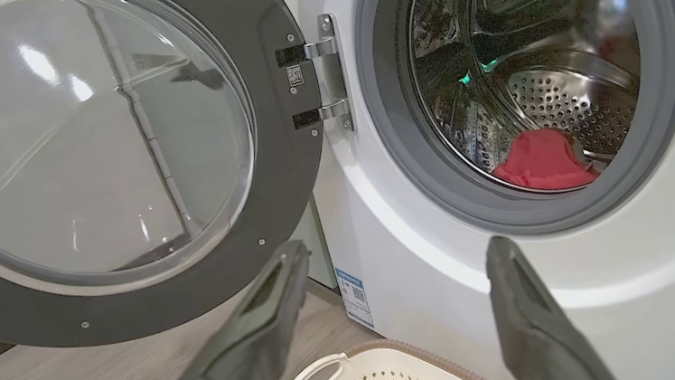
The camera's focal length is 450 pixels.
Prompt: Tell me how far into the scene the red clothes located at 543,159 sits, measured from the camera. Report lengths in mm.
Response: about 527 millimeters

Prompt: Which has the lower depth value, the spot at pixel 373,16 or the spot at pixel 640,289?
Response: the spot at pixel 640,289

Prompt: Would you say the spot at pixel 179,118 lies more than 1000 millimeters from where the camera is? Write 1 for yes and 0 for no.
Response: 0

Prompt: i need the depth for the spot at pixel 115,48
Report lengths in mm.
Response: about 415 millimeters

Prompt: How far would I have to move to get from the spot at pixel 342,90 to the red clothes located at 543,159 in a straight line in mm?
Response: about 266 millimeters

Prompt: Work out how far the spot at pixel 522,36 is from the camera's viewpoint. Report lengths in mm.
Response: about 664 millimeters

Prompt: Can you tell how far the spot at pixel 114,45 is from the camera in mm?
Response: about 413 millimeters

